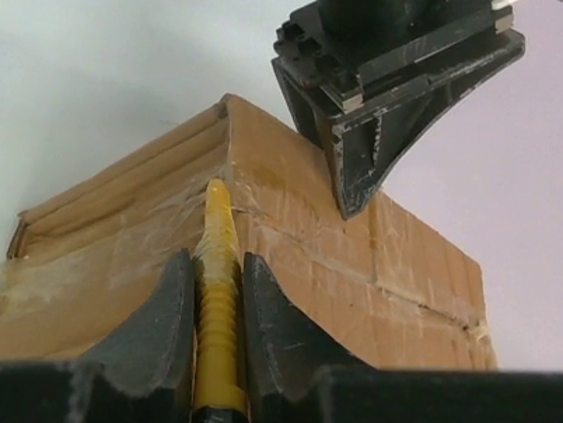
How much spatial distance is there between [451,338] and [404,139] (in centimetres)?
15.5

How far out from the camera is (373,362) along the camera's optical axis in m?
0.28

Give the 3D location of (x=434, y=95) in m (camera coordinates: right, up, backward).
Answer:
(0.070, 0.053, -0.257)

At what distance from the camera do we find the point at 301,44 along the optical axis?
0.851ft

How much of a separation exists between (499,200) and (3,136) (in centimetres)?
57.3

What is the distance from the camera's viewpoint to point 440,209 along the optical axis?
29.41 inches

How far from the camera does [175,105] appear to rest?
0.52 meters

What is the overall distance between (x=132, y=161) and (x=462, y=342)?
0.801 feet

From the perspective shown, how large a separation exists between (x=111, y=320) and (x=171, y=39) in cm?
36.2

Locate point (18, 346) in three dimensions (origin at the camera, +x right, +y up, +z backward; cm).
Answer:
(-14.4, -7.5, -28.9)

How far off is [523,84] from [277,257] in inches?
22.44

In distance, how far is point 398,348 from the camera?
1.015 feet

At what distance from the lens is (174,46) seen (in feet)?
1.74

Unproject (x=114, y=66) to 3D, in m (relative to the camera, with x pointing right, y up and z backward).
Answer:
(-0.146, 0.127, -0.464)

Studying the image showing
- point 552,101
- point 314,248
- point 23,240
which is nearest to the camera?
point 314,248

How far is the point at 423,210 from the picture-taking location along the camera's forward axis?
0.76 metres

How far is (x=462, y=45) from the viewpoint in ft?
0.79

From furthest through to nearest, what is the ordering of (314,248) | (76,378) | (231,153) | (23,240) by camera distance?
(23,240), (314,248), (231,153), (76,378)

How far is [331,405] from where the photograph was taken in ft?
0.12

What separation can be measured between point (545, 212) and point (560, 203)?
0.73 inches

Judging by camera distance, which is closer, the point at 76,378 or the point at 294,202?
the point at 76,378

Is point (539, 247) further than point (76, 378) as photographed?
Yes

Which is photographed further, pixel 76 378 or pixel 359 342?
pixel 359 342
